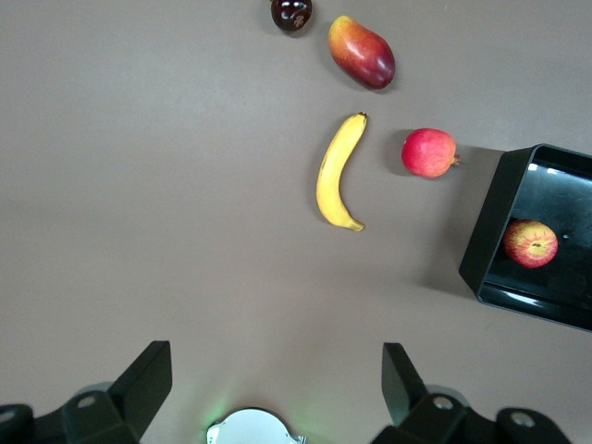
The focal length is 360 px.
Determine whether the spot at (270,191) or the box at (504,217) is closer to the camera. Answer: box at (504,217)
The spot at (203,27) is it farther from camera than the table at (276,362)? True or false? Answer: false
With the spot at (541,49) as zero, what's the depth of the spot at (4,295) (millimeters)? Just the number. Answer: 145
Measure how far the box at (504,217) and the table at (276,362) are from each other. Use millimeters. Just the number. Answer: 470
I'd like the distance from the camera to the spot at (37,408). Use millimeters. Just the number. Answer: 744
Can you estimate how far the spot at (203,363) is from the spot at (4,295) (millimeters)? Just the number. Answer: 411
